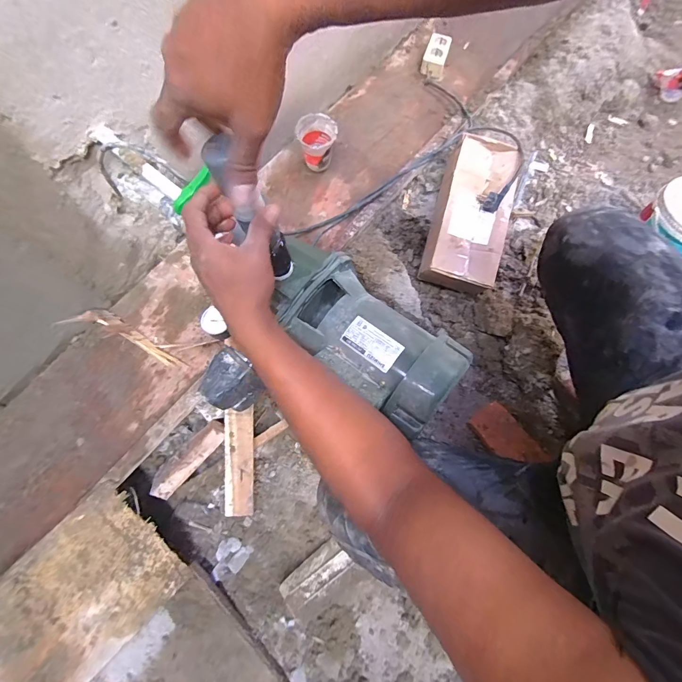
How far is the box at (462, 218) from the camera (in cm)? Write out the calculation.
Endpoints: (492, 138), (453, 289)
Actual size ≈ 35.4 cm
Apparent size = √((492 − 453)² + (289 − 138)²) = 156 px
Focal length ≈ 360 px
Depth = focal length × actual size / apparent size = 360 × 35.4 / 156 = 81.7 cm
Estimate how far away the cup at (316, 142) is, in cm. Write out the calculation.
Endpoints: (316, 113), (316, 172)
Actual size ≈ 13.9 cm
Apparent size = 172 − 113 = 59 px
Depth = focal length × actual size / apparent size = 360 × 13.9 / 59 = 84.8 cm
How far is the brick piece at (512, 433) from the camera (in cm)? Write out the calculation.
Endpoints: (487, 403), (542, 462)
Actual size ≈ 17.2 cm
Apparent size = √((542 − 487)² + (462 − 403)²) = 81 px
Depth = focal length × actual size / apparent size = 360 × 17.2 / 81 = 76.4 cm
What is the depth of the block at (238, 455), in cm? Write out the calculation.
Endpoints: (238, 412), (240, 517)
Actual size ≈ 21.4 cm
Apparent size = √((240 − 238)² + (517 − 412)²) = 105 px
Depth = focal length × actual size / apparent size = 360 × 21.4 / 105 = 73.4 cm
